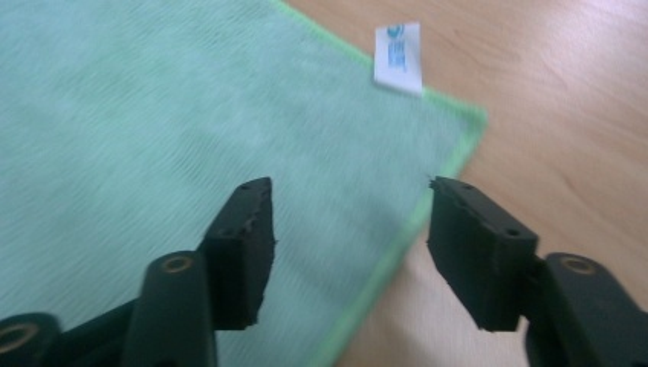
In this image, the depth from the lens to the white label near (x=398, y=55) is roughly 6 in.
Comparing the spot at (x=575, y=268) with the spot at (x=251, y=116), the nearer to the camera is the spot at (x=575, y=268).
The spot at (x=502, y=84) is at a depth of 6 in.
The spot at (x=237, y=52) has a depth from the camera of 6 in.
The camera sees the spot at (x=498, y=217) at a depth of 3 in.
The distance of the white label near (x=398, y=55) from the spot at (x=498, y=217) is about 4 in.
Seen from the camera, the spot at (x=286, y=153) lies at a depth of 6 in.
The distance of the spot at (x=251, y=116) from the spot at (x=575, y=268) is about 5 in.
